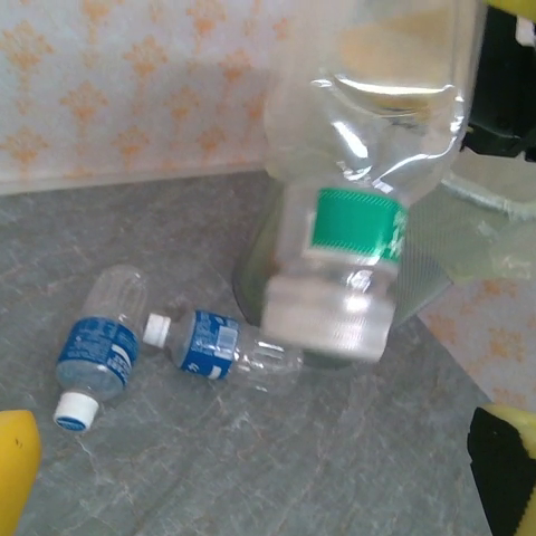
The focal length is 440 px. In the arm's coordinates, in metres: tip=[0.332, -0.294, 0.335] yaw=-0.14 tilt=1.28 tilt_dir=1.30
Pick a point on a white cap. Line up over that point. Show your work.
White cap: pixel (75, 413)
Spot straight below the gripper: below the image
Error right in the image ≈ -0.040 m
Error up in the image ≈ 0.127 m
Image right, in the arm's axes = (cos(yaw), sin(yaw)) = (cos(-0.14), sin(-0.14)) = (0.990, -0.140)
Image up, in the arm's axes = (-sin(yaw), cos(yaw)) = (0.140, 0.990)
Move = error right × image right + error up × image up = -0.040 × (0.990, -0.140) + 0.127 × (0.140, 0.990) = (-0.022, 0.131) m
Goal = tip + move = (0.332, -0.294) + (-0.022, 0.131) = (0.310, -0.163) m
Distance to move = √((-0.022)² + 0.131²) = 0.133 m
Lined up to begin with (within 0.02 m)? 0.133 ≥ 0.02, so no
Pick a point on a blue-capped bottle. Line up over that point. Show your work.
Blue-capped bottle: pixel (99, 352)
Spot straight below the gripper: below the image
Error right in the image ≈ -0.035 m
Error up in the image ≈ 0.174 m
Image right, in the arm's axes = (cos(yaw), sin(yaw)) = (cos(-0.14), sin(-0.14)) = (0.990, -0.140)
Image up, in the arm's axes = (-sin(yaw), cos(yaw)) = (0.140, 0.990)
Move = error right × image right + error up × image up = -0.035 × (0.990, -0.140) + 0.174 × (0.140, 0.990) = (-0.010, 0.177) m
Goal = tip + move = (0.332, -0.294) + (-0.010, 0.177) = (0.322, -0.117) m
Distance to move = √((-0.010)² + 0.177²) = 0.177 m
Lined up to begin with (within 0.02 m)? 0.177 ≥ 0.02, so no
